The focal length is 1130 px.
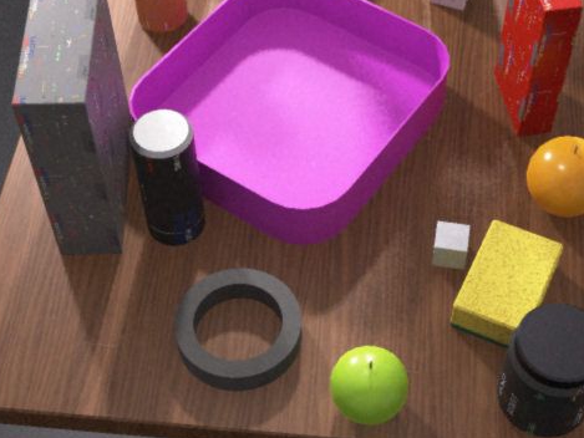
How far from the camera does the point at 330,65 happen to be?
115.9cm

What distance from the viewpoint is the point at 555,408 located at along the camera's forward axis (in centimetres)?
86.4

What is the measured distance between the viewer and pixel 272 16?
3.945 feet

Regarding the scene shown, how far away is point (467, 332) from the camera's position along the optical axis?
97.0 centimetres

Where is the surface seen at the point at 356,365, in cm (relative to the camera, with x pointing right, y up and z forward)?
(5.1, -11.6, 89.1)

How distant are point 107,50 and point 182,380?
0.948 feet

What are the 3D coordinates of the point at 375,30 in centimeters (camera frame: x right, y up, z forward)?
(8.6, 19.5, 115.9)

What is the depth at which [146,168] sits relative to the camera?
37.07 inches

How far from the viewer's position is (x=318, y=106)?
1.126 metres

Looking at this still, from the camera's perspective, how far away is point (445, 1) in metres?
1.207

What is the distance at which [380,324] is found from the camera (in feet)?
3.213

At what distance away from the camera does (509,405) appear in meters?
0.900

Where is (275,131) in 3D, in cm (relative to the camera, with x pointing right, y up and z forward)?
(-1.6, 8.6, 110.8)
